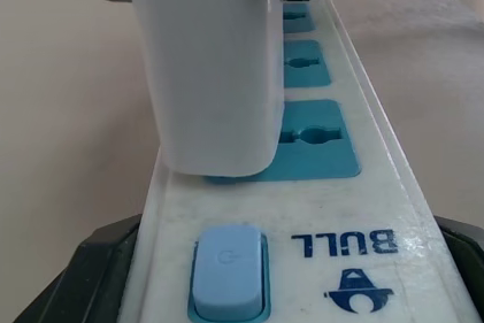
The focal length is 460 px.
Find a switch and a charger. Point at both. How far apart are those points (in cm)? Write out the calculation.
Switch: pixel (229, 275), depth ≈ 7.1 cm
Charger: pixel (200, 46), depth ≈ 7.2 cm
Difference across the image ≈ 3.6 cm
Depth difference = 7.2 - 7.1 = 0.1 cm
Distance = sqrt(difference across the image^2 + depth difference^2) = sqrt(3.6^2 + 0.1^2) = 3.6 cm
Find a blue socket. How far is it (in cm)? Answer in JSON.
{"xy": [312, 137], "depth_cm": 10.9}
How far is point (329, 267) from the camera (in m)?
0.075
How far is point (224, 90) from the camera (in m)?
0.077
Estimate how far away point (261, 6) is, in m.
0.068
